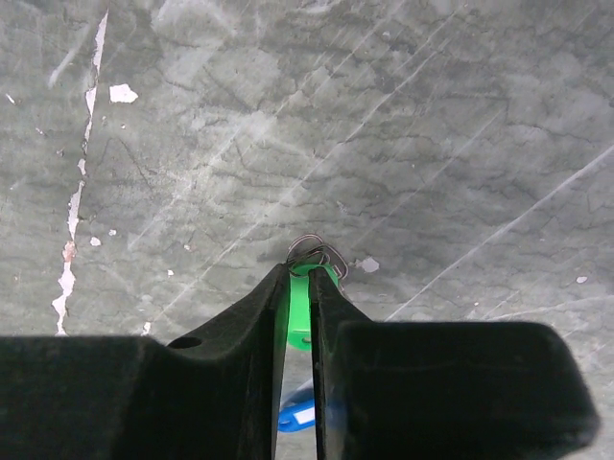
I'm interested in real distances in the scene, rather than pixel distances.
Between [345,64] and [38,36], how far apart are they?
0.096 m

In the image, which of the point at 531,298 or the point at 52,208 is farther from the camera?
the point at 531,298

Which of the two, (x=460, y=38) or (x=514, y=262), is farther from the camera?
(x=514, y=262)

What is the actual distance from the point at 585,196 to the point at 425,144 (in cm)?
7.2

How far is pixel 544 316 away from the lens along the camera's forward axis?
17.8cm

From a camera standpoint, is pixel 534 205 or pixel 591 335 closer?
pixel 534 205

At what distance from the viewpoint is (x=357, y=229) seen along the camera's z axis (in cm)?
15.2

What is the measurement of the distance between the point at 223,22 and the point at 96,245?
0.321 feet

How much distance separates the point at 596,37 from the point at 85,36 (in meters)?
0.165

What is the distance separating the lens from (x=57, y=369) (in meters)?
0.037

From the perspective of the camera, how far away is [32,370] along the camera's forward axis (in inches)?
1.46

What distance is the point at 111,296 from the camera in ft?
0.528

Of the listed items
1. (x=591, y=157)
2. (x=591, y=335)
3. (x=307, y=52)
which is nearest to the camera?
(x=307, y=52)

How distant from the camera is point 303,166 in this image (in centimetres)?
13.9

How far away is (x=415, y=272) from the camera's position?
0.163 m

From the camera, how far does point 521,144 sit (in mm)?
139

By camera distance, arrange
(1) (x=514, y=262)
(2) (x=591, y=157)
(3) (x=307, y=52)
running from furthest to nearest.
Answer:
(1) (x=514, y=262) > (2) (x=591, y=157) > (3) (x=307, y=52)

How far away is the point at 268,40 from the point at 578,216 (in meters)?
0.140

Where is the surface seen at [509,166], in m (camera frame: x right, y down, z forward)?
(0.075, -0.023, 0.143)

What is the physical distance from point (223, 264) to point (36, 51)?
95 millimetres

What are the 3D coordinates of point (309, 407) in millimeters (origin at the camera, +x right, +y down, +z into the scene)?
(-2, 90, 187)

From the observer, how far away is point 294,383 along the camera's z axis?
0.624ft

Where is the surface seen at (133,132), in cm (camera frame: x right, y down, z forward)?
(-6.3, -3.3, 13.0)
